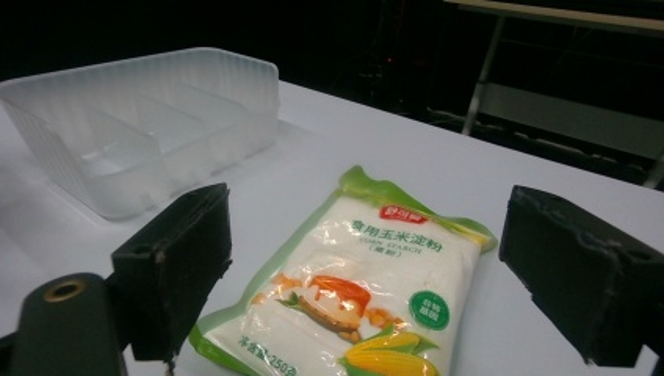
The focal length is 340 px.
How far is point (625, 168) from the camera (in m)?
1.670
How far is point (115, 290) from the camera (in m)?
0.063
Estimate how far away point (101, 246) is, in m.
0.270
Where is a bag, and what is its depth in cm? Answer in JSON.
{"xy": [368, 289], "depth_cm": 21.8}
